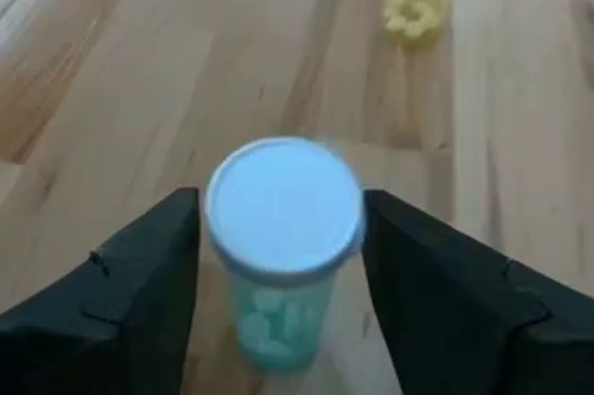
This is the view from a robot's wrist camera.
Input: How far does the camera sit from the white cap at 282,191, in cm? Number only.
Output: 8.4
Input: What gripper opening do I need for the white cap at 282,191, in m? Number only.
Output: 0.023
